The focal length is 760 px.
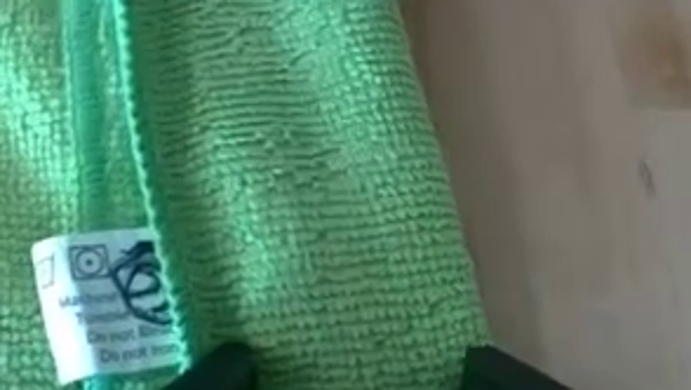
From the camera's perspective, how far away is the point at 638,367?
0.118m

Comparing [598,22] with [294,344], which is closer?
[294,344]

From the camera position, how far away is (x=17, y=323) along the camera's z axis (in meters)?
0.107

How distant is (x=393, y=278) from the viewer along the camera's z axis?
10.8 cm

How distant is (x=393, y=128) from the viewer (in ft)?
0.383

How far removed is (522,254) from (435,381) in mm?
30

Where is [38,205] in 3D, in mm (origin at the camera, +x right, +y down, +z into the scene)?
(-47, 2, 114)

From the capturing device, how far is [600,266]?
124 mm

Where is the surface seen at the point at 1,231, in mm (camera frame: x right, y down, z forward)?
(-52, 6, 112)

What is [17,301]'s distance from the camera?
108 mm

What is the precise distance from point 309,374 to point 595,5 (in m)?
0.089

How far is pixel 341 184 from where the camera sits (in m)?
0.114

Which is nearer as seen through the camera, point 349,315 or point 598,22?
point 349,315

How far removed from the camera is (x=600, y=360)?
11.8 cm

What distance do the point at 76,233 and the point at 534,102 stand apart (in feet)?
0.261

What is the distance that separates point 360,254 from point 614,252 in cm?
4.4

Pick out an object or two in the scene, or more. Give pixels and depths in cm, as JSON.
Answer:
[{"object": "white label", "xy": [109, 306], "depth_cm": 10.7}, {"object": "narrow strip", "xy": [285, 196], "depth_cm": 11.3}]
